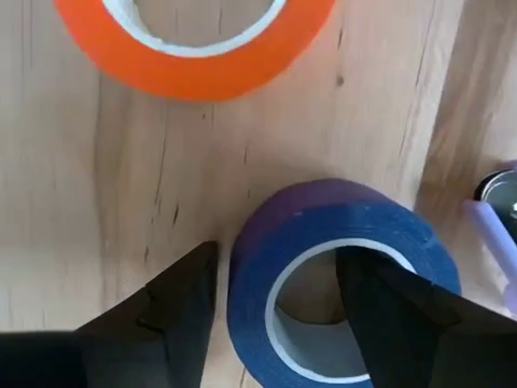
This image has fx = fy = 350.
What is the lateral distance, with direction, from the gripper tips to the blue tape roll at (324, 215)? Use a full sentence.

The sideways correction needed to align the end effector with the blue tape roll at (324, 215) is 0.008 metres right.

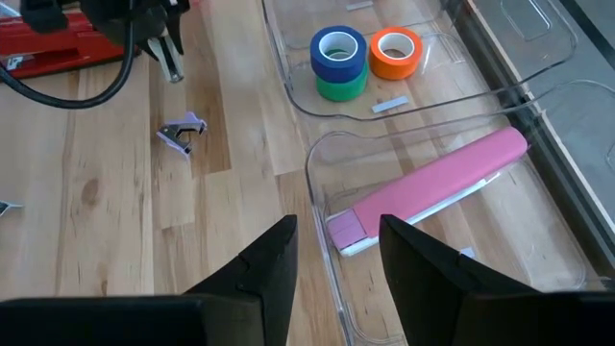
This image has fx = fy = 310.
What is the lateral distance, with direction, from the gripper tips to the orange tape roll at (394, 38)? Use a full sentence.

The sideways correction needed to align the end effector with the orange tape roll at (394, 38) is 0.088 metres right.

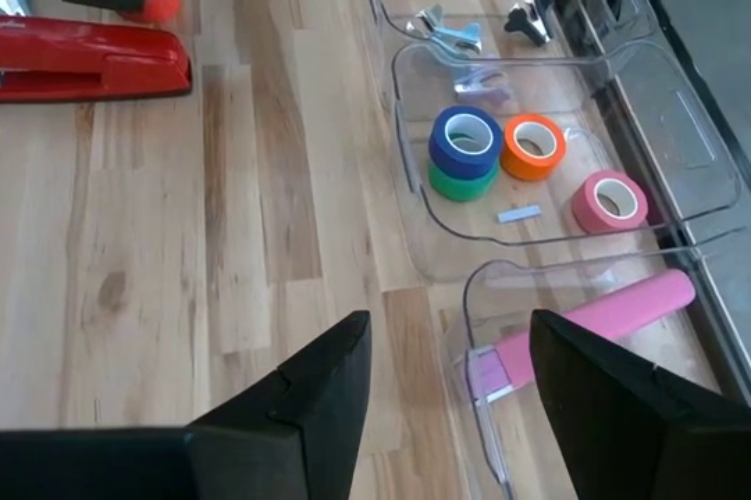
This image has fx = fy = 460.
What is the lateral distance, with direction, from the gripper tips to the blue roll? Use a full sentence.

The sideways correction needed to align the end effector with the blue roll is 0.037 metres right.

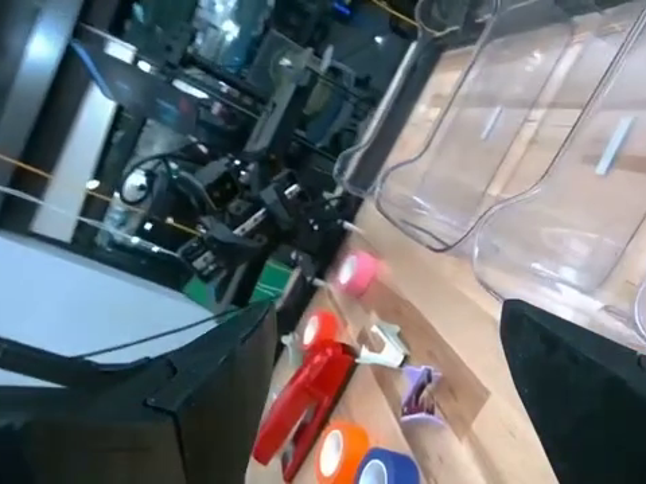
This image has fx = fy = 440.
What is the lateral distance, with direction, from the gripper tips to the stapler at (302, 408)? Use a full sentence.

The sideways correction needed to align the end effector with the stapler at (302, 408) is 0.071 metres left.

